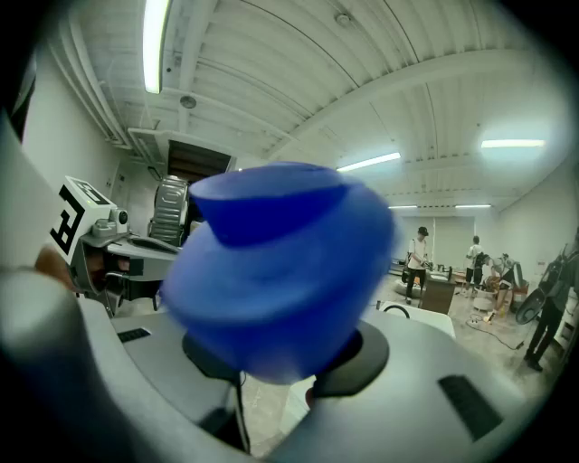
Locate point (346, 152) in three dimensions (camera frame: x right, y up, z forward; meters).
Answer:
(1.100, 1.506, 2.357)

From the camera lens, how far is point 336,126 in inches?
68.66

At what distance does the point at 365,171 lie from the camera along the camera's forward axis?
290.8 cm

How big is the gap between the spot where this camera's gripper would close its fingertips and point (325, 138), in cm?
263.4

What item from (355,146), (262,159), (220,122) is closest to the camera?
(220,122)

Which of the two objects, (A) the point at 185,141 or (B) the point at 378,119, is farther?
(A) the point at 185,141

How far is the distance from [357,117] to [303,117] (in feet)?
2.523

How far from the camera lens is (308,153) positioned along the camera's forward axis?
102.55 inches

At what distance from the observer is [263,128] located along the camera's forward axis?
1961mm

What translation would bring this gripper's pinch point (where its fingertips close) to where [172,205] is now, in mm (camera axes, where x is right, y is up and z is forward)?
(-2052, 470, 1835)

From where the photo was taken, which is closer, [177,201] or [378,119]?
[378,119]

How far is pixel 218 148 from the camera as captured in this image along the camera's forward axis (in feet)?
7.122

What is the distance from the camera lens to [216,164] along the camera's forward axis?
283.6 cm

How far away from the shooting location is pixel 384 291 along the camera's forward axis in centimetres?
297.9

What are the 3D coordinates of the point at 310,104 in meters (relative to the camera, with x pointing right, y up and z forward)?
(0.264, 1.630, 1.408)

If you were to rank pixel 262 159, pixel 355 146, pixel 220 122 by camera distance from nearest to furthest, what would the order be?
pixel 220 122
pixel 355 146
pixel 262 159

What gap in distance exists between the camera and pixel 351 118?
1531 mm

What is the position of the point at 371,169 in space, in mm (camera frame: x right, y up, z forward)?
(1870, 1389, 2757)

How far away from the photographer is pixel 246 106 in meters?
1.472

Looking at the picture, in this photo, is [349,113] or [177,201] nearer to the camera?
[349,113]

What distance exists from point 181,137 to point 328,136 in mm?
2502

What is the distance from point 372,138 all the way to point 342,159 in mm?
851

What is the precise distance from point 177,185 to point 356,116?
10.105ft

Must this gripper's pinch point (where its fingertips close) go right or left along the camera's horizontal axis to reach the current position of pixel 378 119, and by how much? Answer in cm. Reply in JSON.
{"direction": "right", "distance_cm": 123.5}

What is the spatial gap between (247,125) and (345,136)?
161.0 centimetres

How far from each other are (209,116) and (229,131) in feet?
1.543
